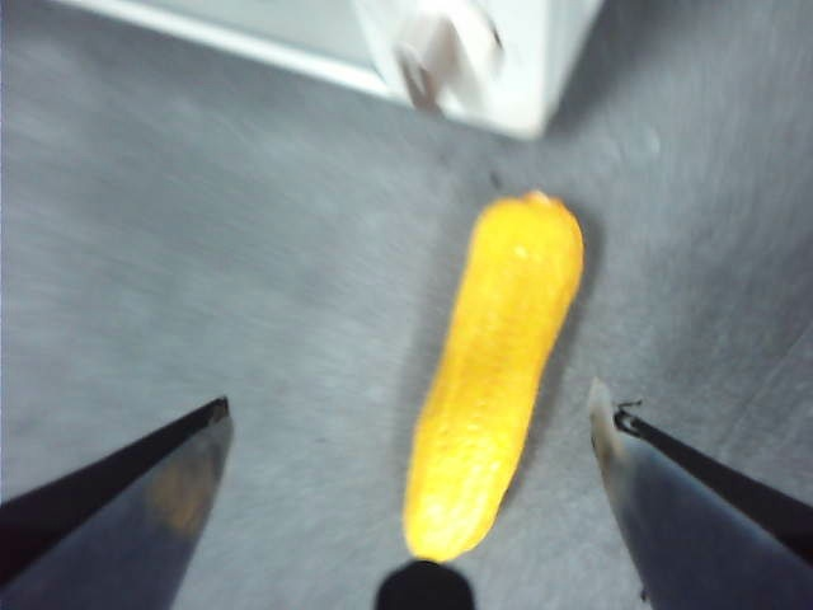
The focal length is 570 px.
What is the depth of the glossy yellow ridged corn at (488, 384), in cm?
19.6
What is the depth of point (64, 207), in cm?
27.6
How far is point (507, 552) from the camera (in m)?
0.21
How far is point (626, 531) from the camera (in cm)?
11.7
